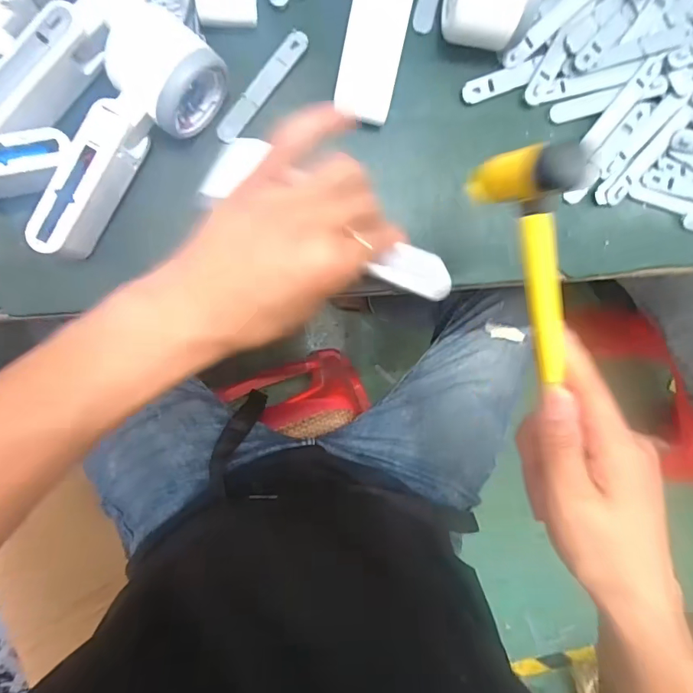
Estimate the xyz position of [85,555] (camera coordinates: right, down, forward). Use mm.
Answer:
(-328, 262, 554)

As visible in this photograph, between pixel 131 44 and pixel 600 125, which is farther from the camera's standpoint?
pixel 600 125

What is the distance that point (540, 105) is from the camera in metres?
0.344

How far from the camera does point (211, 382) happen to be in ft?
2.781

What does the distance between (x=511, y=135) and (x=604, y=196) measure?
8.9cm

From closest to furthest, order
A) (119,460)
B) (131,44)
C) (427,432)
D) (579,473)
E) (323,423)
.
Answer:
1. (579,473)
2. (131,44)
3. (119,460)
4. (427,432)
5. (323,423)

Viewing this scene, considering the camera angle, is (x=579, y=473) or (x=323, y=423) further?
(x=323, y=423)

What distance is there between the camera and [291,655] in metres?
0.242

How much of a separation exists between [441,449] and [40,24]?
503mm

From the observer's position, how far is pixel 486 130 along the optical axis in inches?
13.48

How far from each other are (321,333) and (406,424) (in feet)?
1.858

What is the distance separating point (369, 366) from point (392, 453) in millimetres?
594

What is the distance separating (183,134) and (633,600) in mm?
391

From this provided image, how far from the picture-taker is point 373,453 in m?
0.508

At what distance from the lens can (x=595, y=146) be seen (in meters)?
0.349

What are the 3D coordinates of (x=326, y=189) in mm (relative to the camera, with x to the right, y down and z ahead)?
(-10, -83, 232)

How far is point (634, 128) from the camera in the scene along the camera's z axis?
1.143 feet

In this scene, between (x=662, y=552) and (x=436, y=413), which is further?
(x=436, y=413)

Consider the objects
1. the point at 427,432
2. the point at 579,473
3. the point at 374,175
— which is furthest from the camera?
the point at 427,432

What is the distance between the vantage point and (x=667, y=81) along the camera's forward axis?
34.5cm

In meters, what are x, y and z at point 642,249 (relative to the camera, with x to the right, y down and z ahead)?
(0.244, -0.080, 0.364)

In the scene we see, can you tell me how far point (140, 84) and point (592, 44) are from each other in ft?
1.079

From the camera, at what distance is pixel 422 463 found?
1.672ft
